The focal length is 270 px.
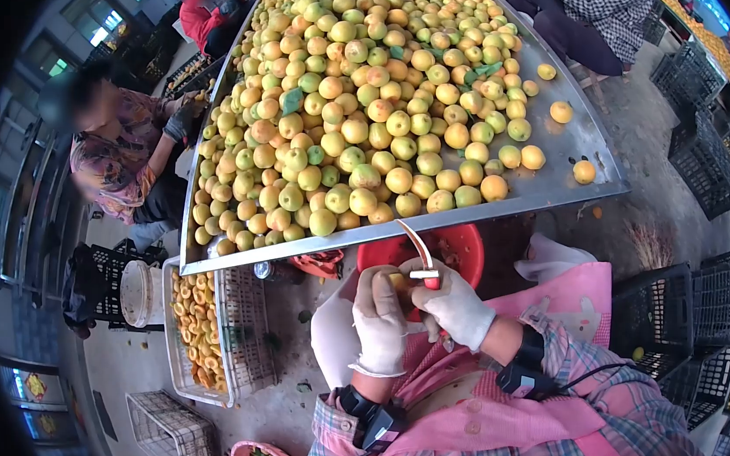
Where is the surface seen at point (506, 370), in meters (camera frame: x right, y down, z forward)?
(0.152, 0.155, 0.231)

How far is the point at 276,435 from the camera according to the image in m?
0.79

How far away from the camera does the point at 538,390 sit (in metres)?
0.21

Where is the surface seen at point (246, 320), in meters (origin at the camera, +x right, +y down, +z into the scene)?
(-0.413, 0.313, 0.825)

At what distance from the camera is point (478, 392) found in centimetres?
28.5

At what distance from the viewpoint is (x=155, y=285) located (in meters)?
0.83

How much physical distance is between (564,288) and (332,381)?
433 millimetres

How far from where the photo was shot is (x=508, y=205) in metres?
0.40

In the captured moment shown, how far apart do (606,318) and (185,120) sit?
1.17 metres

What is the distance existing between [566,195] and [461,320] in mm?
316

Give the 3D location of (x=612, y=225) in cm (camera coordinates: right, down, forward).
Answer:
(91.3, -2.2, 67.4)

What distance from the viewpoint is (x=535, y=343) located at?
243 mm

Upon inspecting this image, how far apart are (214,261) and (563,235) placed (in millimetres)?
1035

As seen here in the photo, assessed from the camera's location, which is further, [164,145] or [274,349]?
[274,349]

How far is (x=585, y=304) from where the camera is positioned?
0.32m

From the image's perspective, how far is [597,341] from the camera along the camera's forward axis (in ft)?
0.95

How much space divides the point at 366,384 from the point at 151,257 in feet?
5.04

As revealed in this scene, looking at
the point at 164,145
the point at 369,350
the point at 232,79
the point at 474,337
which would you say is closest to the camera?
the point at 474,337

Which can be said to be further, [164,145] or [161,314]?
[161,314]

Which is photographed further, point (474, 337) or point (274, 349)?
point (274, 349)

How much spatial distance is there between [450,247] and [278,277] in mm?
548

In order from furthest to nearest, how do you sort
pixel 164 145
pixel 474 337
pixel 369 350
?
1. pixel 164 145
2. pixel 369 350
3. pixel 474 337

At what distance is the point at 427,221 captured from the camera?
42.5 cm
